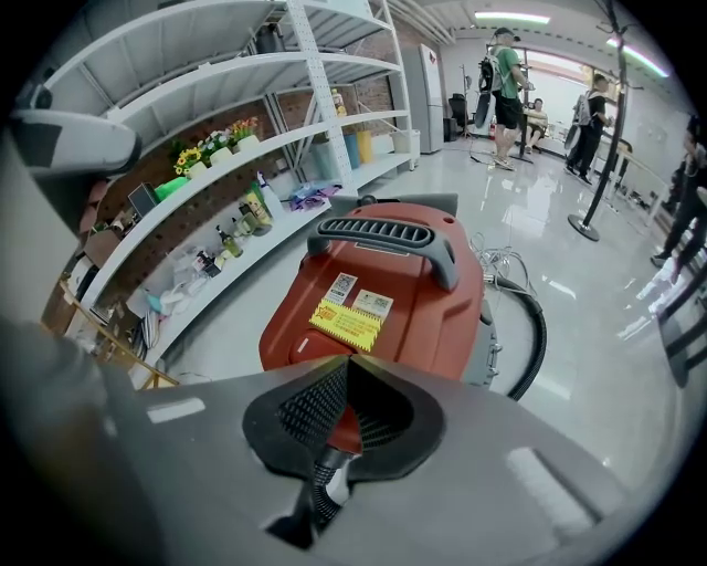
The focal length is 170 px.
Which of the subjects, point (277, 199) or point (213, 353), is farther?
point (277, 199)

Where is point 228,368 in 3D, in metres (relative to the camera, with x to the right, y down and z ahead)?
(-0.526, 0.363, 0.553)

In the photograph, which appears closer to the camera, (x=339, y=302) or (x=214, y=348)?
(x=339, y=302)

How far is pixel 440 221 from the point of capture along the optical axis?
0.538 ft

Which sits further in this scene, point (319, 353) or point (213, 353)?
point (213, 353)

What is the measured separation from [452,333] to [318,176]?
57.75 inches

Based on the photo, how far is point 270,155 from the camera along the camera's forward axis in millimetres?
1009

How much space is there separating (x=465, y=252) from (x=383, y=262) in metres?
0.078

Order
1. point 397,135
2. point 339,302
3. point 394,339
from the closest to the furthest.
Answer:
point 394,339 → point 339,302 → point 397,135

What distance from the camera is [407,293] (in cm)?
12.5

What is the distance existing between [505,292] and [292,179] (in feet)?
5.170

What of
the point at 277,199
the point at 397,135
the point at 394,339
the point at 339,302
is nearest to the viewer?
the point at 394,339

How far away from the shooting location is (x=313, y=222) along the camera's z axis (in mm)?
1086

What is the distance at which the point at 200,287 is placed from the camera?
0.631 m

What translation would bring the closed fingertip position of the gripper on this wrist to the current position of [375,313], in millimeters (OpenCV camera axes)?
(23, -29, 17)

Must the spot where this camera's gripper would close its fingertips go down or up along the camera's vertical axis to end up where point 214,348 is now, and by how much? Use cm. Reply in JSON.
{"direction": "down", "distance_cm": 26.1}

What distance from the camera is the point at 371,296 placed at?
131mm

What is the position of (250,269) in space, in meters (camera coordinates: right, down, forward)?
(-0.628, -0.078, 0.913)

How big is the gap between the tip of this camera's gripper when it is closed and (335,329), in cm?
2.5

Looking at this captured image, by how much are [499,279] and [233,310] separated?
1.185 meters

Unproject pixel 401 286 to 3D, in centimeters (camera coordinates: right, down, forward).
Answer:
(3.8, 0.4, 12.9)

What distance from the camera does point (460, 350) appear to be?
0.108m

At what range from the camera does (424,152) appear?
177.8cm

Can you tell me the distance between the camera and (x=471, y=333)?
0.367ft

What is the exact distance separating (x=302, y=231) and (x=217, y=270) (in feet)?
1.843

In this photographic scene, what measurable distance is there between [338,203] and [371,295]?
0.280 m

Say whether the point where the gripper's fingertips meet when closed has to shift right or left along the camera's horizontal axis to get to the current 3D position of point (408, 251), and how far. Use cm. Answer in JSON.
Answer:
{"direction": "right", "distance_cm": 4.4}
